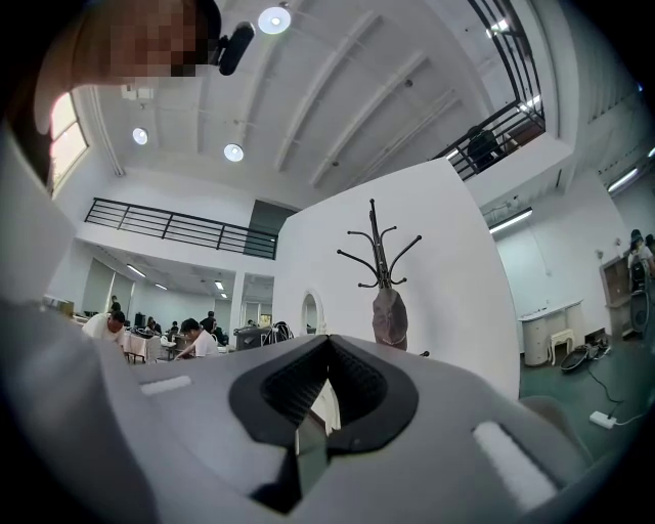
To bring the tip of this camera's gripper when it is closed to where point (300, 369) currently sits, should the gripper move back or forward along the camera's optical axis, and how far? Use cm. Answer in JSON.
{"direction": "back", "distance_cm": 4.3}

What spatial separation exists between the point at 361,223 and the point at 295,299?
63.95 inches

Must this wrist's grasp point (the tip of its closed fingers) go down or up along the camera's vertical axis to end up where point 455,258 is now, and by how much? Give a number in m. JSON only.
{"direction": "up", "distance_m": 0.063}

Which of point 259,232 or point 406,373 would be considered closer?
point 406,373

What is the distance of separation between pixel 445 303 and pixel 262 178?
21.735 feet

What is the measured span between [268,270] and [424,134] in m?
6.571

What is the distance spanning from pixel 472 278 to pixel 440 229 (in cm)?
31.0

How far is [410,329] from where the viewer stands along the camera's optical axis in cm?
76.0

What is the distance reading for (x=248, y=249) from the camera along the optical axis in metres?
4.177

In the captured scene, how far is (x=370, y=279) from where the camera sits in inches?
43.88

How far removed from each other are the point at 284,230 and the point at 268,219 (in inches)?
50.42

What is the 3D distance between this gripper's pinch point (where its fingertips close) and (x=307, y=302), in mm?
1952

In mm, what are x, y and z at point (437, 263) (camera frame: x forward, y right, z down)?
(711, 566, 16)

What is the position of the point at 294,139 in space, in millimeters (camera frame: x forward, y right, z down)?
(4392, -1181, -4094)

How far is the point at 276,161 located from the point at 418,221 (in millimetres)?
5920

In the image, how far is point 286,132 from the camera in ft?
13.286

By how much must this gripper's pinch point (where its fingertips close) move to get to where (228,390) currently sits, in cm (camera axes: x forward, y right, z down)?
(-7.0, -2.6, -1.0)

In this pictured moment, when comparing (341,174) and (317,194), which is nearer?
(341,174)

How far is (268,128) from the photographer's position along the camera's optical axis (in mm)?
3835

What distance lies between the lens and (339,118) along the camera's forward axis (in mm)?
3791

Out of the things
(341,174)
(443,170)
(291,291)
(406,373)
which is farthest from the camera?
(341,174)

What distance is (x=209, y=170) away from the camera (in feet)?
14.052

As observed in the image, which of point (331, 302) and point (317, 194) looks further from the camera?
point (317, 194)

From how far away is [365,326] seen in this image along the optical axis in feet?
3.477

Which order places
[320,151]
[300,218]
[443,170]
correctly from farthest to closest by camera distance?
[320,151]
[300,218]
[443,170]

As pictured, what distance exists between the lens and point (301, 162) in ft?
17.252

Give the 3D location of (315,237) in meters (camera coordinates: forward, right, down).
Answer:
(2.166, -0.190, -0.319)
